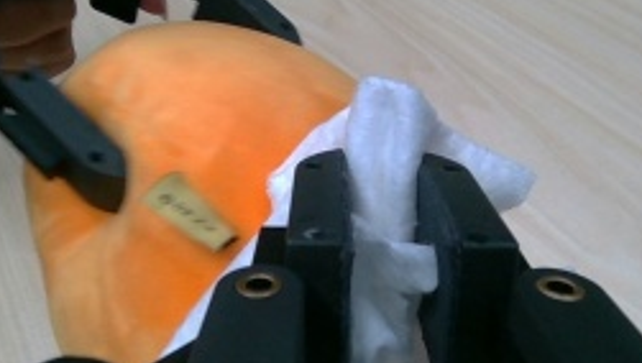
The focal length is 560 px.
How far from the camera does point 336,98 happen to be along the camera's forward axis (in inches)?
5.36

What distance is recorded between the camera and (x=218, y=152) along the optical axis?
0.388ft

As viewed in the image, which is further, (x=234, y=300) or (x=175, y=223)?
(x=175, y=223)

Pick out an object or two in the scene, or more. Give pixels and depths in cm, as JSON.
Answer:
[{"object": "white tissue", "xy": [392, 185], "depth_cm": 9.8}]

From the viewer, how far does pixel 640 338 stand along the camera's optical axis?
2.29 inches

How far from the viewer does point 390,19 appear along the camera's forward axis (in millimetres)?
328

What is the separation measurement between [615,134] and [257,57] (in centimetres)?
18.7

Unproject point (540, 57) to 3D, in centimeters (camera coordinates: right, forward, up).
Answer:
(11.6, 29.0, 6.6)

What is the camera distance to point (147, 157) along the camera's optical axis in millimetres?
126

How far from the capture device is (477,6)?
32.4cm

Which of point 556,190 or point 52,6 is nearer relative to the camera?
point 52,6

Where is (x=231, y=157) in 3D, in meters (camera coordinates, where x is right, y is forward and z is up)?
(-0.019, 0.117, 0.005)

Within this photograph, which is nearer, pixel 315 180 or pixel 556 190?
pixel 315 180

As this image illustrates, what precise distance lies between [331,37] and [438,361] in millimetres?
269

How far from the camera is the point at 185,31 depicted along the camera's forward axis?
15.9 cm

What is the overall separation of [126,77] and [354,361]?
3.97 inches

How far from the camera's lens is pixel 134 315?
4.29 inches

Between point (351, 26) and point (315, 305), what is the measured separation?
0.913ft
